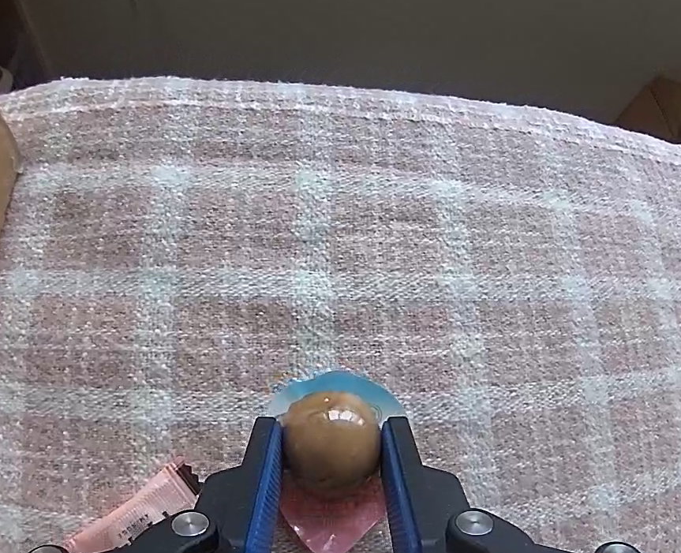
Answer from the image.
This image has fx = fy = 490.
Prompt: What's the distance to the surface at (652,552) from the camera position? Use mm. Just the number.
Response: 131

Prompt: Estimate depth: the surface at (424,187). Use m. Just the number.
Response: 0.17

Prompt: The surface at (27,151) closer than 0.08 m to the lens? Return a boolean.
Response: False

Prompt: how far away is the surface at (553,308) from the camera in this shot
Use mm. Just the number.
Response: 161

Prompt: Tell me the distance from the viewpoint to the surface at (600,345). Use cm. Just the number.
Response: 16

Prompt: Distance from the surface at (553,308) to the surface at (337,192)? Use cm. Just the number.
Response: 9

